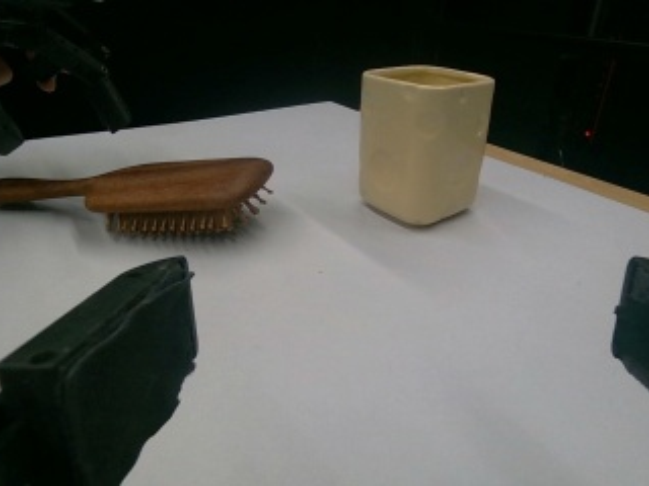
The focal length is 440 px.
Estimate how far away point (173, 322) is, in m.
0.079
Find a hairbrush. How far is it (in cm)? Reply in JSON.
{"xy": [163, 197], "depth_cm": 30.7}
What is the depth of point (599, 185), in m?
0.507
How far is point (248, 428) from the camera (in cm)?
19.2
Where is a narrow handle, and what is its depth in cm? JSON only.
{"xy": [5, 191], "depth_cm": 34.6}
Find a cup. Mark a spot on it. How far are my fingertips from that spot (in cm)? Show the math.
Where the fingertips would meet: at (401, 268), depth ~ 11.2 cm
Cup: at (424, 102), depth ~ 30.0 cm
Forward = object depth - fingertip depth = 30.0 - 11.2 = 18.8 cm
Right of the fingertips ~ 3.1 cm
Down from the fingertips ~ -10.2 cm
Total distance = sqrt(forward**2 + right**2 + down**2) = sqrt(18.8**2 + 3.1**2 + (-10.2)**2) = 21.6 cm
